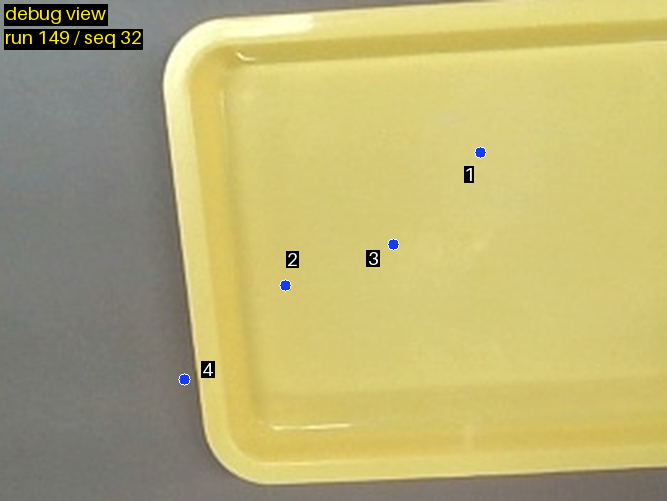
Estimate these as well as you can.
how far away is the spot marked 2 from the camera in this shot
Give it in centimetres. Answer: Along the camera's viewing axis, the spot marked 2 is 56.1 centimeters out.
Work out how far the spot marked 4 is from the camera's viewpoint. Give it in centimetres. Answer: The spot marked 4 lies at roughly 58.1 centimeters from the camera.
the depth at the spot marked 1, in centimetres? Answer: The distance from the camera to the spot marked 1 is 53.4 centimeters.
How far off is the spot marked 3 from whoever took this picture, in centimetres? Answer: Along the camera's viewing axis, the spot marked 3 is 54.8 centimeters out.
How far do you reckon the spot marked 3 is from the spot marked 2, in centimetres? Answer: Taking depth into account, the spot marked 3 and the spot marked 2 are 6.9 centimeters apart.
